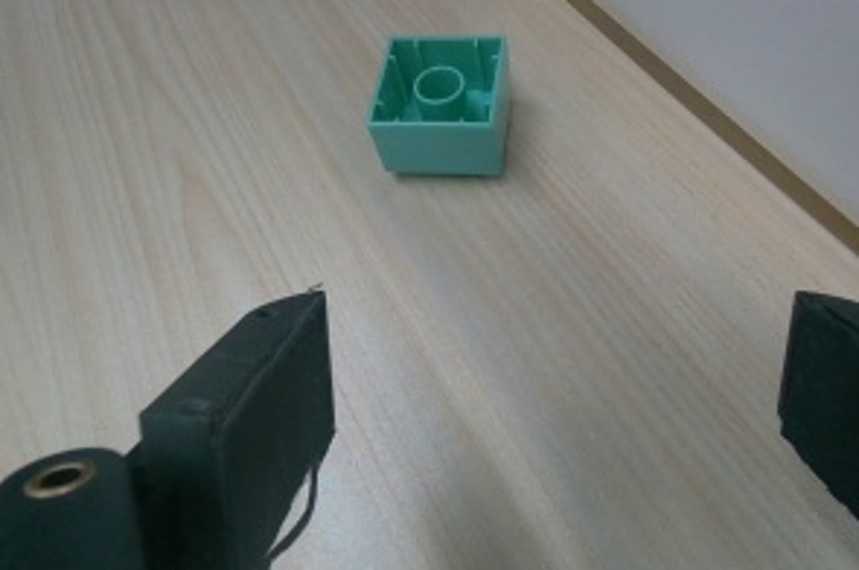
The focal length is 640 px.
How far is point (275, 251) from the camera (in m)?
0.166
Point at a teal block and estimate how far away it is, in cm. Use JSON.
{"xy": [438, 117], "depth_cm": 16.1}
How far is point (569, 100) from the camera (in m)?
0.182
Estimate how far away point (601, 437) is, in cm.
13.4
